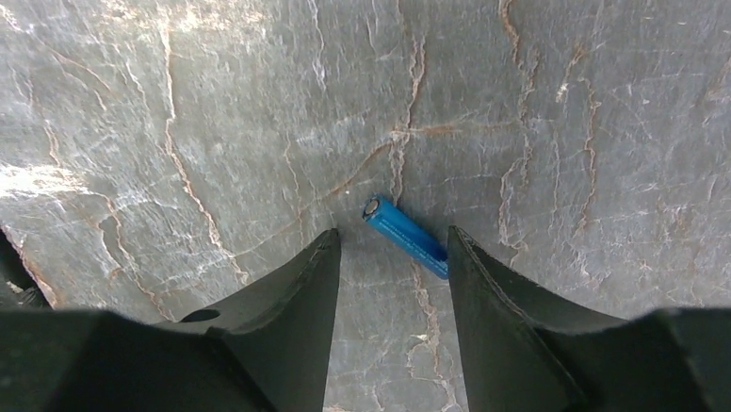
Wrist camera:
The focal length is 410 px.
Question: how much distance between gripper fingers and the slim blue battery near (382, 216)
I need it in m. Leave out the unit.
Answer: 0.015

